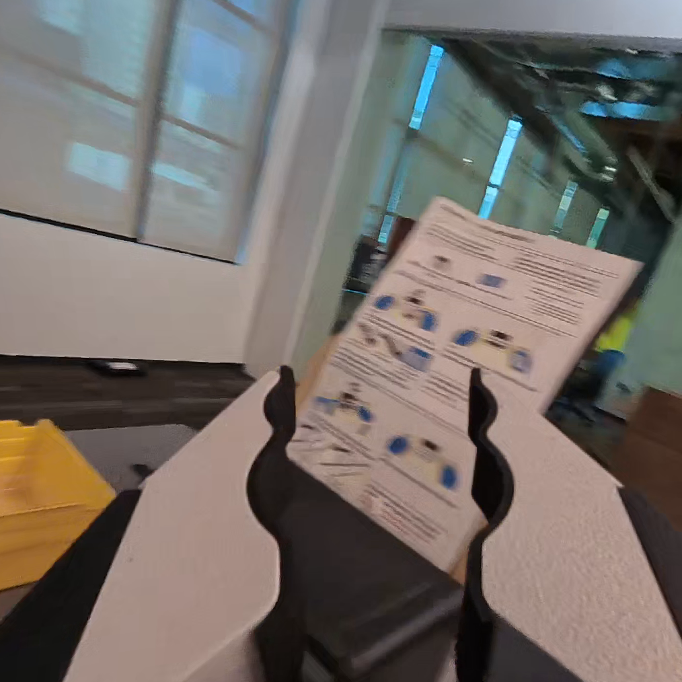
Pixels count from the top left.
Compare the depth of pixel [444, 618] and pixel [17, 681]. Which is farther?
Pixel [444, 618]
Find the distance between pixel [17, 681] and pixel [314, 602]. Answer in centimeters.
Approx. 33.3 centimeters
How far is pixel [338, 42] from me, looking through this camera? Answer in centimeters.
Approx. 369.5 centimeters
